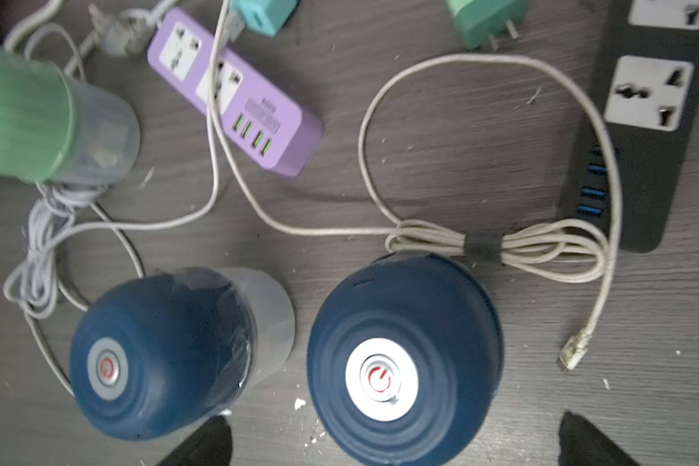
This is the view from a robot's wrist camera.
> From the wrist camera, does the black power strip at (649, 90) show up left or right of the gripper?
Right
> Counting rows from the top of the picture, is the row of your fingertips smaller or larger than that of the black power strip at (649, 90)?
Larger
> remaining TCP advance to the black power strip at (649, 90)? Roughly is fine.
13 cm
